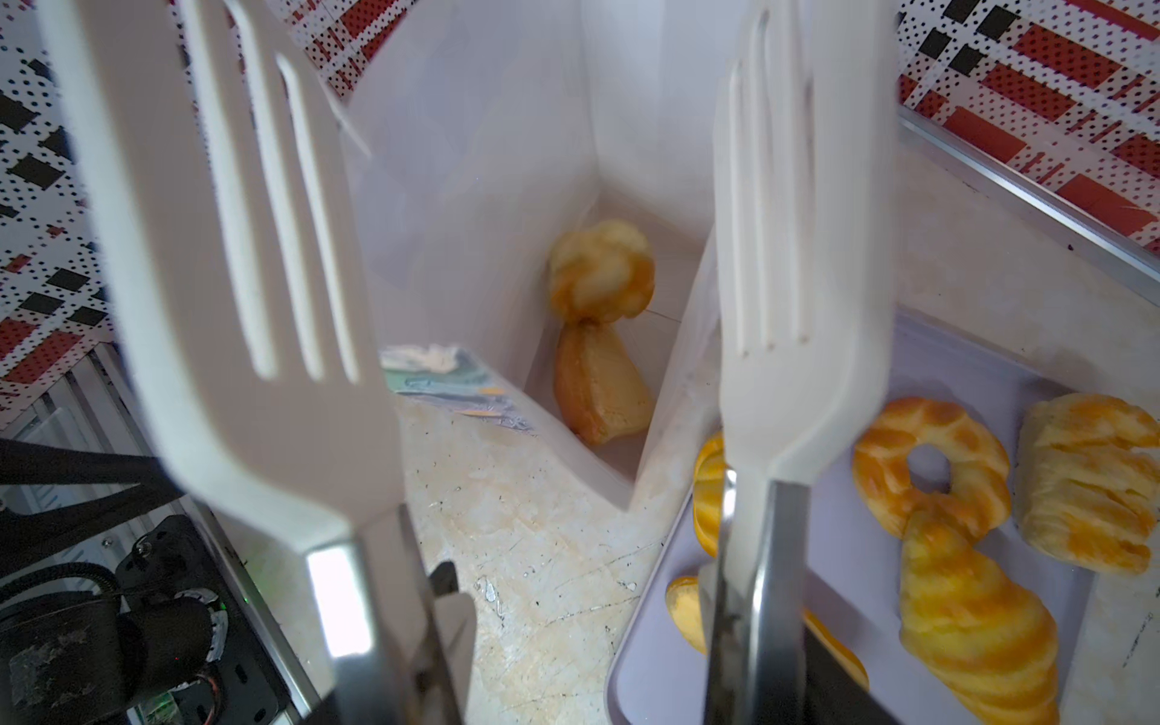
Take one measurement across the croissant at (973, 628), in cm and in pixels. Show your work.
Physical size ~ 7.4 cm
Edge pixels: (932, 672), (1016, 584)
Apparent size = sqrt((1016 - 932)**2 + (672 - 584)**2) = 122 px
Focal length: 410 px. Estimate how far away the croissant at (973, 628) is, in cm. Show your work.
Depth = focal length * physical size / apparent size = 410 * 7.4 / 122 = 24.9 cm
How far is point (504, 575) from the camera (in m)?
0.342
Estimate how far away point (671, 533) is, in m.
0.328
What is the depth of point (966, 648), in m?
0.248
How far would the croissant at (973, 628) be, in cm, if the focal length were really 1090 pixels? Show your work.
Depth = focal length * physical size / apparent size = 1090 * 7.4 / 122 = 66.1 cm
